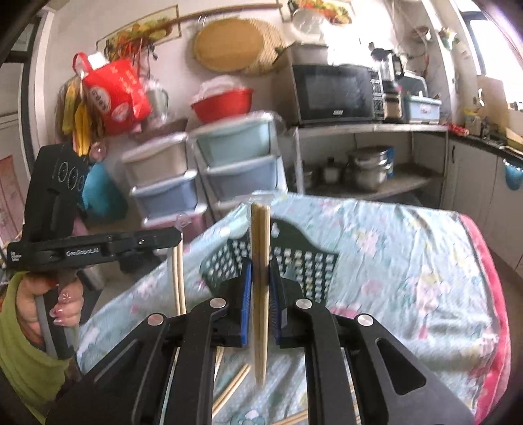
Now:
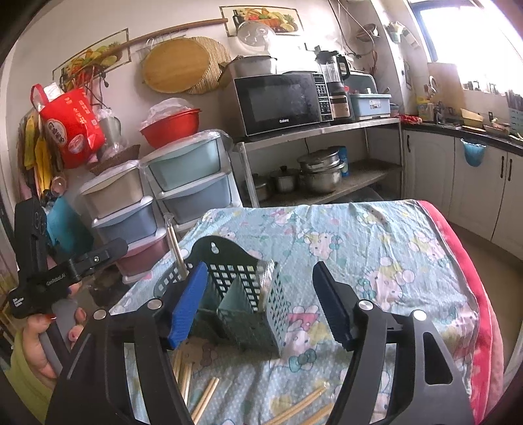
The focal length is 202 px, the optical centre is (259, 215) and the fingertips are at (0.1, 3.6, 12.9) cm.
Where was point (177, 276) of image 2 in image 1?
[225, 254]
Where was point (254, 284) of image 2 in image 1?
[307, 273]
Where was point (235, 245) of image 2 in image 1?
[297, 231]
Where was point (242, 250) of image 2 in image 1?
[303, 236]
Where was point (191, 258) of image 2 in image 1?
[246, 238]
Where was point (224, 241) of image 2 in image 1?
[286, 225]
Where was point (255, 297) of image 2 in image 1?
[303, 286]
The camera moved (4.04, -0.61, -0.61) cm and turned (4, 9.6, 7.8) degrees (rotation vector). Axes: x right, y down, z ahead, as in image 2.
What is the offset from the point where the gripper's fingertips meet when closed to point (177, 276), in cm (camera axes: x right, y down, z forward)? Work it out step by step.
In image 1: (225, 254)
Lens distortion: too large to triangulate
Depth by eye ≈ 29.4 cm
Right of the camera ≈ -13.3 cm
Down from the camera ≈ 9.9 cm
From the fingertips = (right, down, depth) - fingertips = (-13.3, 9.9, 29.4) - (0.1, 3.6, 12.9) = (-13.4, 6.3, 16.5) cm
Between the fingers? no
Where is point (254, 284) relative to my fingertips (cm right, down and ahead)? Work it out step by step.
In image 1: (307, 273)
Lens distortion: too large to triangulate
Depth by eye ≈ 27.3 cm
Right of the camera ≈ -0.8 cm
Down from the camera ≈ 9.8 cm
From the fingertips = (right, down, depth) - fingertips = (-0.8, 9.8, 27.3) - (0.1, 3.6, 12.9) = (-0.9, 6.2, 14.4) cm
Between the fingers? no
